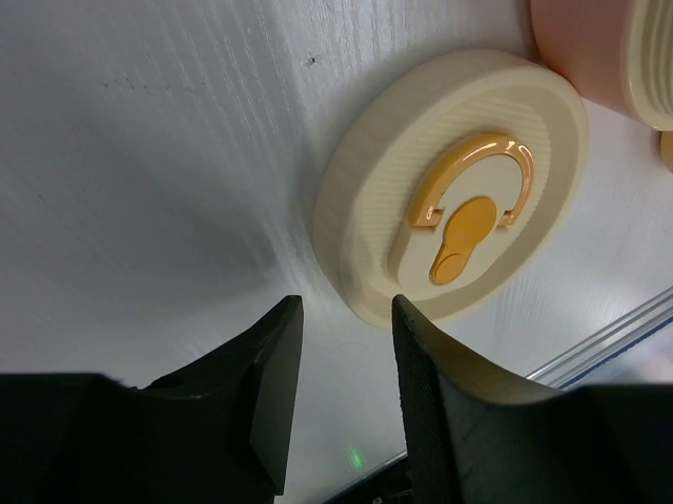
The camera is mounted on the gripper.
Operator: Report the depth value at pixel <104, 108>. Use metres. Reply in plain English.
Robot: Along the camera's viewing axis, pixel <104, 108> is 0.097 m out.
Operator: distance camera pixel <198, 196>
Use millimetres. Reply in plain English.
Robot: In this image, the depth of pixel <198, 196> is roughly 121 mm.
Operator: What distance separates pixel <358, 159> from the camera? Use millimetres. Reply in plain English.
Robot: Pixel <358, 159> has a depth from the camera of 127 mm.
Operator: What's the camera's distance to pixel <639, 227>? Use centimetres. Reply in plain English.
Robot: Pixel <639, 227> lies at roughly 26.9 cm from the camera.
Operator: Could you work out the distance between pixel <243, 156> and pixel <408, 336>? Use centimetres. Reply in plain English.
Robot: Pixel <243, 156> and pixel <408, 336> are 6.9 cm apart.
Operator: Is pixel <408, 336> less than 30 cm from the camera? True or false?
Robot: True.
